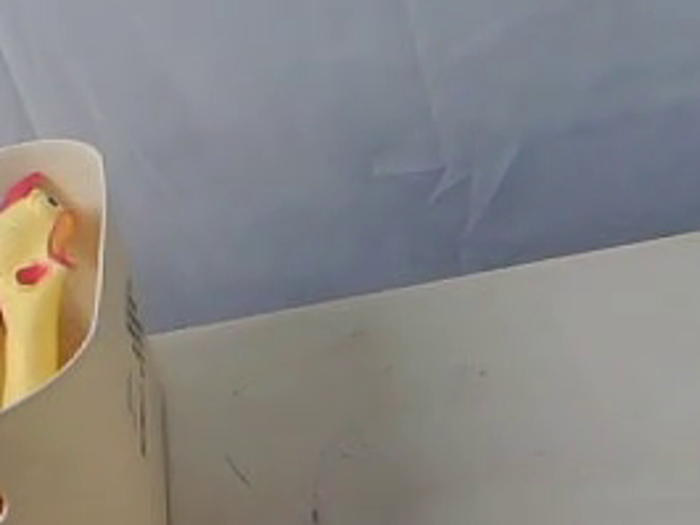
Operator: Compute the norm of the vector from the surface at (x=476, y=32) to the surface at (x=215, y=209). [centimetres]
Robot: Around 20.6 centimetres
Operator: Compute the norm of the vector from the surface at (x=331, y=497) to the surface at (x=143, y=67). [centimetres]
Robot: Around 33.8 centimetres
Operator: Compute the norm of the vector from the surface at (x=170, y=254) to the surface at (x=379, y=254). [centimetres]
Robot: Around 14.4 centimetres
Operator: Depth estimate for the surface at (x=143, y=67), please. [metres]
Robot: Around 0.817 metres
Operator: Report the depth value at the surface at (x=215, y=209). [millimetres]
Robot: Around 875 millimetres
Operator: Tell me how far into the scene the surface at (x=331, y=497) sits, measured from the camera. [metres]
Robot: Around 0.604 metres
